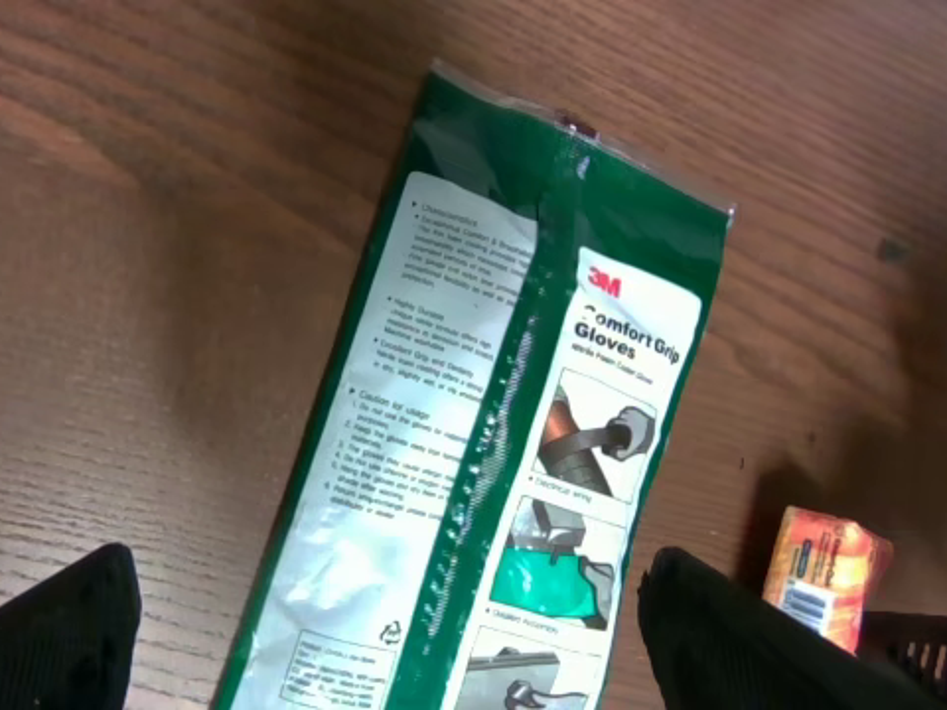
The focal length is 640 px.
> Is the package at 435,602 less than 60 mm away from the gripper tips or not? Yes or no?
no
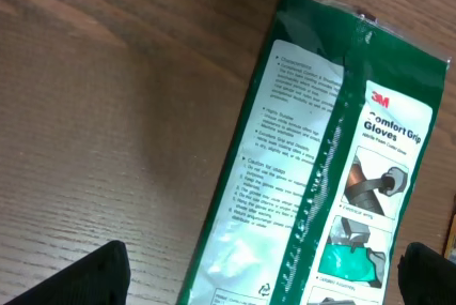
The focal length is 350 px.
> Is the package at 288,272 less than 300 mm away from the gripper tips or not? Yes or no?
yes
